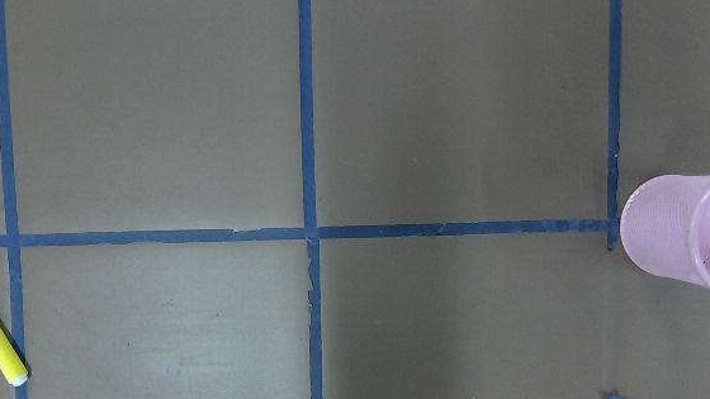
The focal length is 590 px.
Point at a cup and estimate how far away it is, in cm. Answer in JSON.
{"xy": [673, 213], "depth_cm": 40.0}
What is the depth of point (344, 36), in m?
0.46
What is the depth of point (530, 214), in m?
0.47
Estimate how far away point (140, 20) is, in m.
0.46
